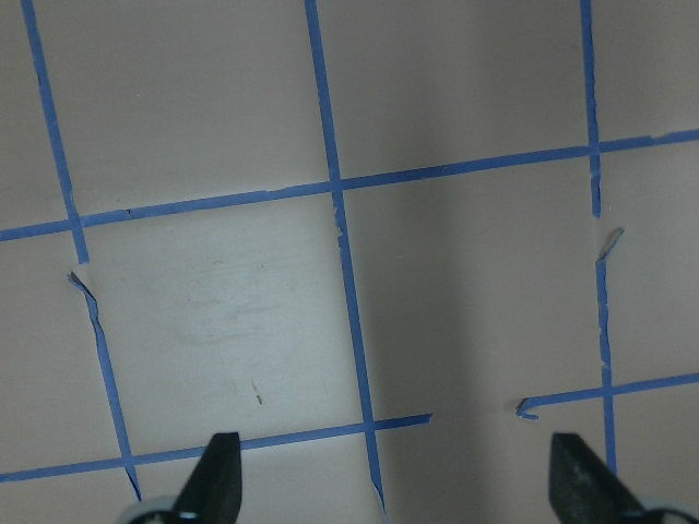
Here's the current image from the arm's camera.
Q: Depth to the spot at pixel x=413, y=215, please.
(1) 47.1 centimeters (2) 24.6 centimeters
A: (1)
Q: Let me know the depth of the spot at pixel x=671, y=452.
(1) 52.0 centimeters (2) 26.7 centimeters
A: (1)
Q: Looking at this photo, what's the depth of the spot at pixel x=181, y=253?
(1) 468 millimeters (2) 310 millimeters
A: (1)
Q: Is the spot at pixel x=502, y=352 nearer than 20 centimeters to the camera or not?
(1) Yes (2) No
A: (2)
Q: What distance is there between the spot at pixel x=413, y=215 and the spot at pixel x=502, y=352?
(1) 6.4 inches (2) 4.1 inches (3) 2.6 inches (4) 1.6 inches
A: (1)
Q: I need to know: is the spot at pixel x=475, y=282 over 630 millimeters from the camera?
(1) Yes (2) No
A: (2)
